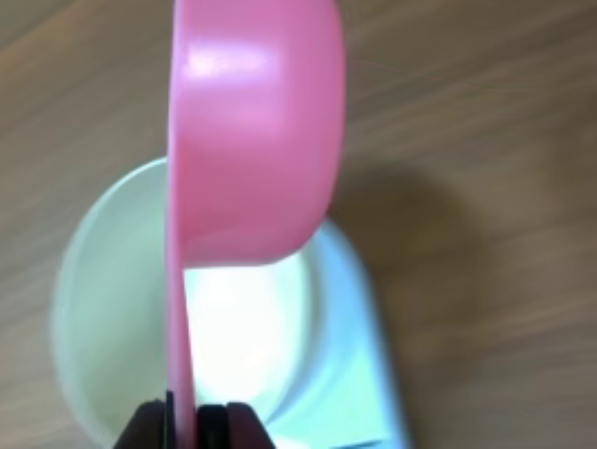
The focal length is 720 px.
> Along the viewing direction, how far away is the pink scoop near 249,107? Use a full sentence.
The camera is separated from the pink scoop near 249,107 by 11.3 centimeters.
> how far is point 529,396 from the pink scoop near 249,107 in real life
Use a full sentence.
The vector from the pink scoop near 249,107 to point 529,396 has a length of 32.8 centimeters.
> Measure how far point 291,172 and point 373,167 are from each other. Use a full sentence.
Measured in 3D, the distance from point 291,172 to point 373,167 is 35.0 centimeters.
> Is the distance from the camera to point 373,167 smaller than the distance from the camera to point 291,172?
No.
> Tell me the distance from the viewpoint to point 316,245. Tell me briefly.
By my estimate, point 316,245 is 42.8 centimeters from the camera.
